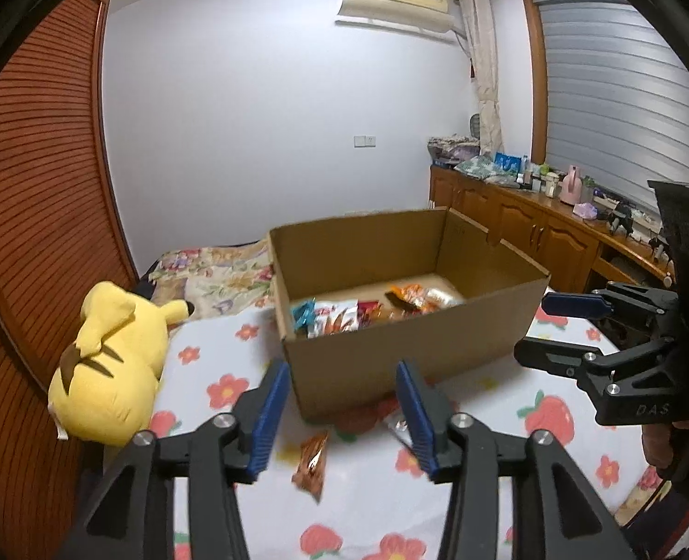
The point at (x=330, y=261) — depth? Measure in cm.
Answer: 44.0
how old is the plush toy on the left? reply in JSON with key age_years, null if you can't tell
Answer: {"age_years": null}
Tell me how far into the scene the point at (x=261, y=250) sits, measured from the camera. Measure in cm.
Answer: 128.5
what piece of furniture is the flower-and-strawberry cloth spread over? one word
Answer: Table
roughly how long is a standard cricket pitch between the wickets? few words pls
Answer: About 20 metres (22 yards)
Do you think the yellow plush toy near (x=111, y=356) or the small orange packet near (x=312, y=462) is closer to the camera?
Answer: small orange packet
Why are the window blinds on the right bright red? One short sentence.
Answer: The blinds aren't red, they're grey.
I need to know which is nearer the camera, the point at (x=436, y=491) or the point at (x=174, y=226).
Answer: point at (x=436, y=491)
